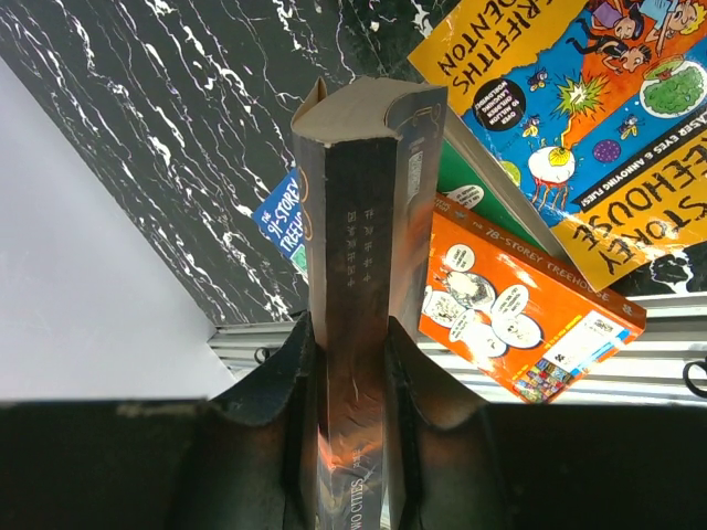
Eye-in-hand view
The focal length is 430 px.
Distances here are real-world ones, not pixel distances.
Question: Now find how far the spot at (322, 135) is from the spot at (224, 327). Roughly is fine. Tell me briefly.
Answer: About 78 cm, straight-line.

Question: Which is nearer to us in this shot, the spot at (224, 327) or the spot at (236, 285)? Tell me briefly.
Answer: The spot at (236, 285), by the look of it.

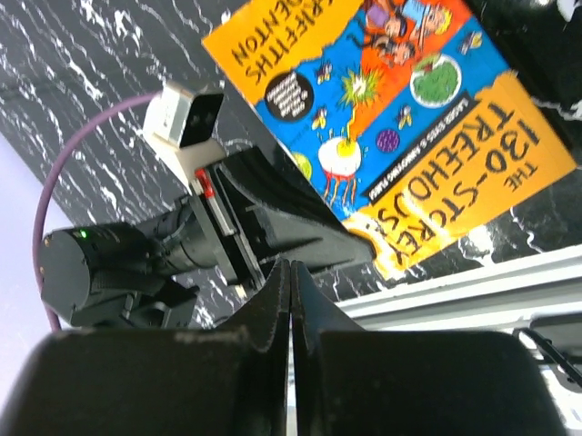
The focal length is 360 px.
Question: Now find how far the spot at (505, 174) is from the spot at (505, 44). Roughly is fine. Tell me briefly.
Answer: About 8 cm, straight-line.

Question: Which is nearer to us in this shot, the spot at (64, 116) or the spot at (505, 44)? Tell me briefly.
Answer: The spot at (505, 44), by the look of it.

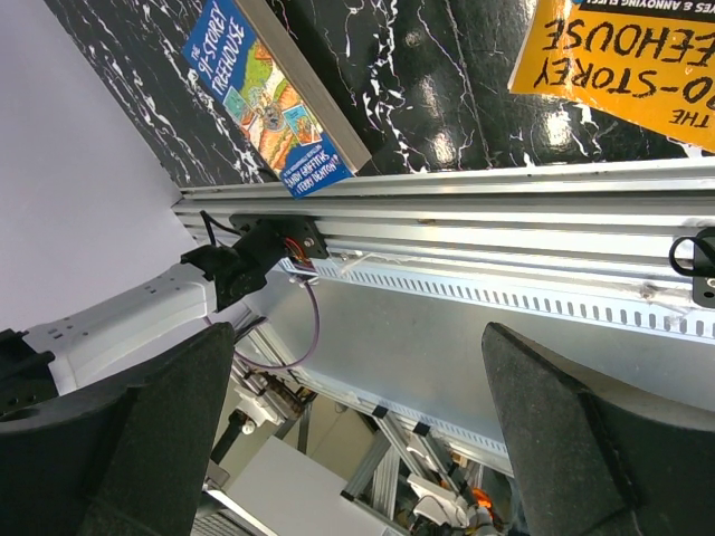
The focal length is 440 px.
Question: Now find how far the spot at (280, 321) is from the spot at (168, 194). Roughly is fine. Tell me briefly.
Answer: About 33 cm, straight-line.

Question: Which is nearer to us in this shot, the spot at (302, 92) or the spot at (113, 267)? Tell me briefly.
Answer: The spot at (302, 92), by the look of it.

